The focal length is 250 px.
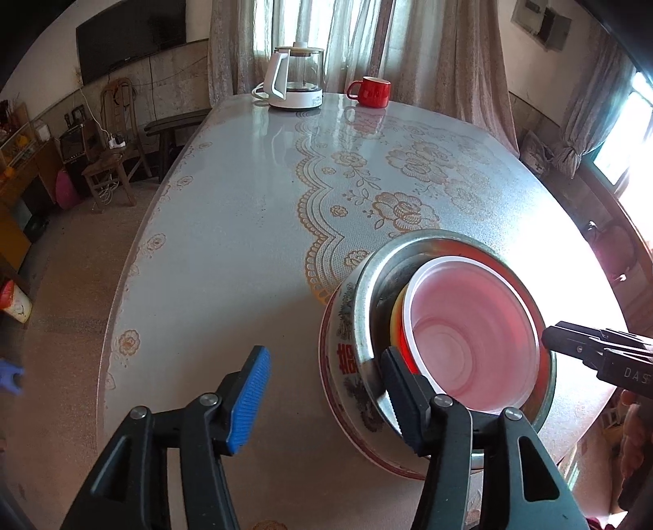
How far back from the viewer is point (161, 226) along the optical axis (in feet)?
0.827

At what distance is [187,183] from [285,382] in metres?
0.302

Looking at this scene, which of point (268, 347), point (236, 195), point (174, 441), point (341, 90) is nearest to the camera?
point (174, 441)

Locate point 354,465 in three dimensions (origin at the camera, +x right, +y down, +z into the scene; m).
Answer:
(0.022, 0.132, 0.148)

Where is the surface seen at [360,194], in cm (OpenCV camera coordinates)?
(4.7, -11.9, 31.5)

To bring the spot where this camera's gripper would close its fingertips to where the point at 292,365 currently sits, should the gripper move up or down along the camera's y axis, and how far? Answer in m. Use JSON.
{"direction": "down", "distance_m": 0.028}

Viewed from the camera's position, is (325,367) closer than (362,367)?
No

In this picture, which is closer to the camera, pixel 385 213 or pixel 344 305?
pixel 344 305

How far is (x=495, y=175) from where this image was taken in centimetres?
44.9

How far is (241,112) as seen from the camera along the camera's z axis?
0.471 meters

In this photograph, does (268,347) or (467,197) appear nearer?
(268,347)

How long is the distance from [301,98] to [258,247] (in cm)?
44.0

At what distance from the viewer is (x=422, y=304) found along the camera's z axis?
0.566ft

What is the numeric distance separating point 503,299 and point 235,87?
6.459 feet

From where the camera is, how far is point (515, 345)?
144 millimetres

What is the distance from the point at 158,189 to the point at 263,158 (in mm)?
168

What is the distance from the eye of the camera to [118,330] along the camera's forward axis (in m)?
0.177

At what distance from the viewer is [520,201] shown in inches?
16.05

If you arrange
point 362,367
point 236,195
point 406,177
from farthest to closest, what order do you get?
point 406,177, point 236,195, point 362,367

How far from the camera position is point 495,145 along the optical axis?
61.3 centimetres

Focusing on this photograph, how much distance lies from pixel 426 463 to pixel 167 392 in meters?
0.194

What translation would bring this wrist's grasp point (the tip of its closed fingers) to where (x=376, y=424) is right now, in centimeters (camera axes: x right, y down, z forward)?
(3.2, 5.0, 0.3)

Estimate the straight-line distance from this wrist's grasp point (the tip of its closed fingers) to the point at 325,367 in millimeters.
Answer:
29

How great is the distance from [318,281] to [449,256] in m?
0.118

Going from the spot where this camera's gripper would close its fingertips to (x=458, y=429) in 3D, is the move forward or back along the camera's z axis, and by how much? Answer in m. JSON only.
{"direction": "back", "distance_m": 0.072}

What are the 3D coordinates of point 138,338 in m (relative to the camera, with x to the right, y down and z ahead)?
(-0.169, 0.048, 0.178)

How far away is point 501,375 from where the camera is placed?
0.463 ft
